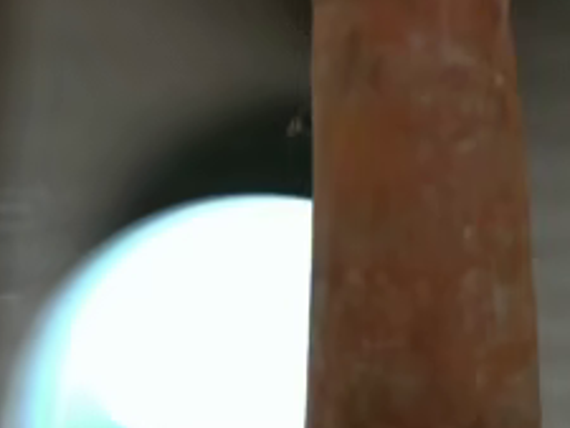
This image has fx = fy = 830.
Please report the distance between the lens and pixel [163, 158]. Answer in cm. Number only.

25.3

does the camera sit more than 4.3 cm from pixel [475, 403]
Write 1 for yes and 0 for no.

1

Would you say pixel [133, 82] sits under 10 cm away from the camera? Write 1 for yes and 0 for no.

0

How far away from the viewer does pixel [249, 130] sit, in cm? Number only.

25.3

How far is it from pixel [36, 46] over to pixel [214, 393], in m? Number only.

0.115

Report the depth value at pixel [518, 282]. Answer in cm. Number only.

8.6

